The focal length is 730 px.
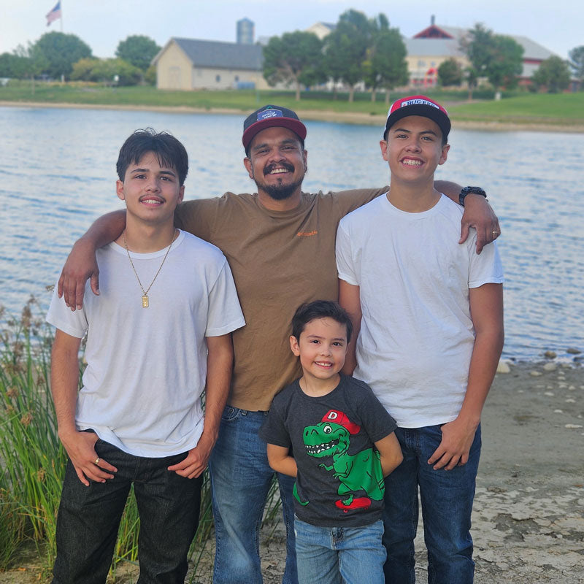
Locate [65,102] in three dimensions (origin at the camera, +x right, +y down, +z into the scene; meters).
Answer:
(-22.57, -18.86, 72.44)

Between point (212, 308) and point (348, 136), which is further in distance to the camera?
point (348, 136)

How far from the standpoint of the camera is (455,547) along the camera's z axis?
3023mm

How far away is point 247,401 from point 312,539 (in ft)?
2.10

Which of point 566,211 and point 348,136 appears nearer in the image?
point 566,211

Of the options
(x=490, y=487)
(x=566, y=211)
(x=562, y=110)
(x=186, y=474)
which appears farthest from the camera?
(x=562, y=110)

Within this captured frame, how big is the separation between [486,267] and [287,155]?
1001 mm

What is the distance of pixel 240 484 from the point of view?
3.16 metres

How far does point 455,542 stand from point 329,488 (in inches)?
24.2

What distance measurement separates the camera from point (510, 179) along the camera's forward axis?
27.8m

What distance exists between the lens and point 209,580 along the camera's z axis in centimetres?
371

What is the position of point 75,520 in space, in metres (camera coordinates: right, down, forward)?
(-0.86, 0.90, 2.88)

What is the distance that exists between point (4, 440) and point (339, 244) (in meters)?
1.99

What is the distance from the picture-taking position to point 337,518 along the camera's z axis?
2.86 metres

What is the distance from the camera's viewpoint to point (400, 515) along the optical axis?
10.2ft

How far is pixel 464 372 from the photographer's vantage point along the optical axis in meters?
2.96

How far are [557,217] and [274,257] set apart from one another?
1883cm

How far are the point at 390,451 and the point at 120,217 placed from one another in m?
1.49

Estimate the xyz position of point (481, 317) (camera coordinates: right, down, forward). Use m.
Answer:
(0.77, 0.11, 2.97)

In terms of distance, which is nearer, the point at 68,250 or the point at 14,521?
the point at 14,521

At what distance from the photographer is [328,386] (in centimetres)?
294

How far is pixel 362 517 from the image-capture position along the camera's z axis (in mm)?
2861

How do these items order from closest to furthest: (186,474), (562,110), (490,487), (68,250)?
(186,474)
(490,487)
(68,250)
(562,110)
